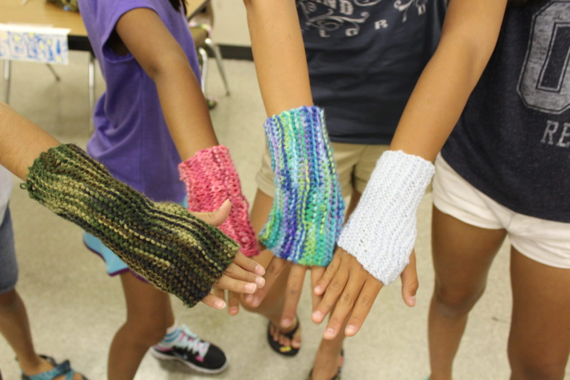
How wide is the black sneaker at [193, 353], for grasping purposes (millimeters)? approximately 84 mm
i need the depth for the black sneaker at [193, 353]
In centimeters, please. approximately 166.9 cm
